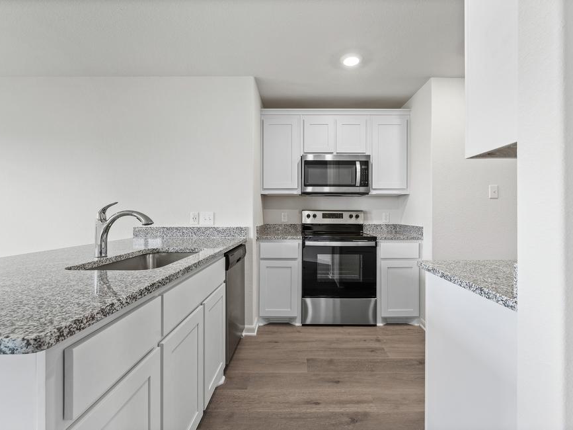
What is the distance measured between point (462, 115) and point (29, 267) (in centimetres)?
328

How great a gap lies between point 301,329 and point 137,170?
2.13 m

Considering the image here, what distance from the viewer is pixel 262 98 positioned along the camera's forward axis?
3.53 metres

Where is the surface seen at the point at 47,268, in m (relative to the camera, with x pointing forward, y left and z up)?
(1.25, 0.94, -0.21)

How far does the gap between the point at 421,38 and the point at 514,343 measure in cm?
216

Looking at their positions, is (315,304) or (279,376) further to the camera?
(315,304)

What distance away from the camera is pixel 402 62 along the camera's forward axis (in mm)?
2636

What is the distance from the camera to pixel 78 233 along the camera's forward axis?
295 cm

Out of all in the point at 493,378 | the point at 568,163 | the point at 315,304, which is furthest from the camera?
the point at 315,304

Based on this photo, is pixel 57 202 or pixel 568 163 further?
pixel 57 202

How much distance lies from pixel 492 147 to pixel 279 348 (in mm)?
2245

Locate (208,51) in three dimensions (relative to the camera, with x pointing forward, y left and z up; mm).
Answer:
(2465, 603, 1265)

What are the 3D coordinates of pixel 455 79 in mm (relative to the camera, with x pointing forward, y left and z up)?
(2891, -1524, 1223)

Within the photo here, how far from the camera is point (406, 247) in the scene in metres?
3.13

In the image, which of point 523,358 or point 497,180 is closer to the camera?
point 523,358

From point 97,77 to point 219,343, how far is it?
2610mm

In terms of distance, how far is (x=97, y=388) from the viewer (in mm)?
748

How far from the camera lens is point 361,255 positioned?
3120 mm

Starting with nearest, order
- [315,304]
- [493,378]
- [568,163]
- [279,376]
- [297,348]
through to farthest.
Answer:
[568,163]
[493,378]
[279,376]
[297,348]
[315,304]

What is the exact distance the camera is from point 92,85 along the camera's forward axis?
2.92 meters

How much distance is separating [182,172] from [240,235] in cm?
78

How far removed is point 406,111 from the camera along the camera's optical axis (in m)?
3.40

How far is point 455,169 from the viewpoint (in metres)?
2.90
